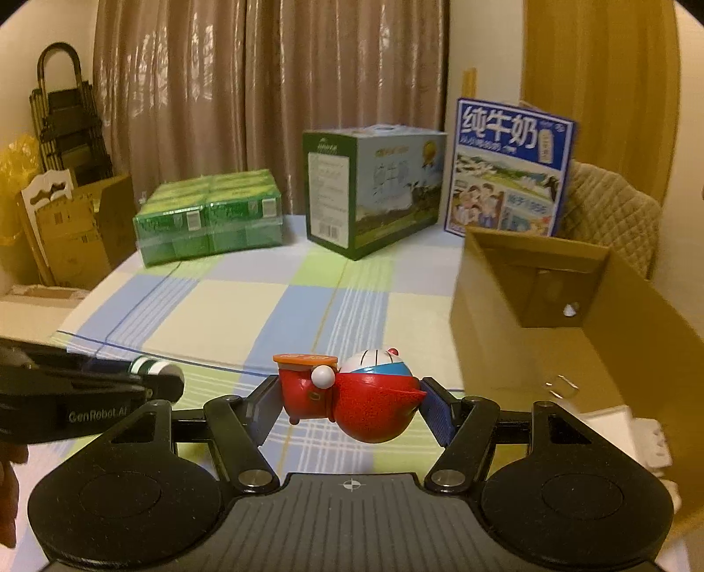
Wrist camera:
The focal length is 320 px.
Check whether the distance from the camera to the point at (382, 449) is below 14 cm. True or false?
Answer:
false
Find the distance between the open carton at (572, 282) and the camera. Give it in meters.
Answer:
0.350 m
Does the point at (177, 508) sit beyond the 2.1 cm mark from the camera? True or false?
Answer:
true
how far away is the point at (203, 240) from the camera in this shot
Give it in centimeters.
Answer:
51.8 cm
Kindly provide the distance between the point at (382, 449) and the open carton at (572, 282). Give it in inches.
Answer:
12.2 in
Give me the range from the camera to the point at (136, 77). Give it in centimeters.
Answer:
111.9 cm
